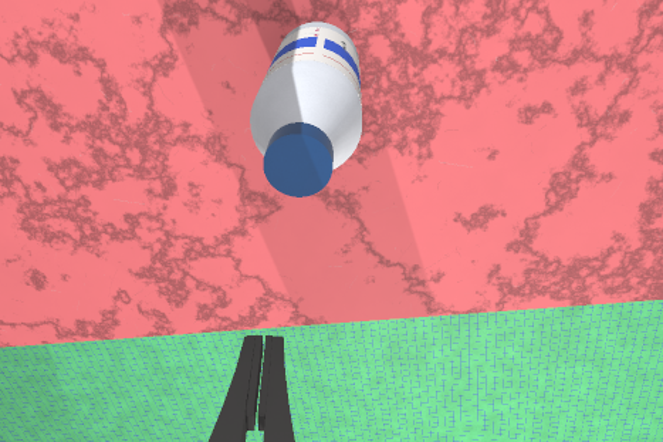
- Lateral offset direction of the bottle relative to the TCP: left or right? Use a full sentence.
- In the photo, the bottle is found to the right of the gripper.
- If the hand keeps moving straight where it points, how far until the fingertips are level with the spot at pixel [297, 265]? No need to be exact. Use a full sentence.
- To be level with the spot at pixel [297, 265], the gripper must still advance 27cm.
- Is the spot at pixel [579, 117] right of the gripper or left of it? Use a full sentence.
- Compared with the jaws, the spot at pixel [579, 117] is off to the right.
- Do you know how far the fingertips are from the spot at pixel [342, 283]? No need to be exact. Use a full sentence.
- From the fingertips, the distance to the spot at pixel [342, 283] comes to 32cm.
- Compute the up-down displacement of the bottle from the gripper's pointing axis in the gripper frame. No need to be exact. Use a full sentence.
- The vertical component of the bottle's offset from the gripper axis, in the wrist image, is 3cm up.
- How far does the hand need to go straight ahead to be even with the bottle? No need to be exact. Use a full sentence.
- In the pointing direction, the distance still to close between the jaws and the bottle is 12cm.
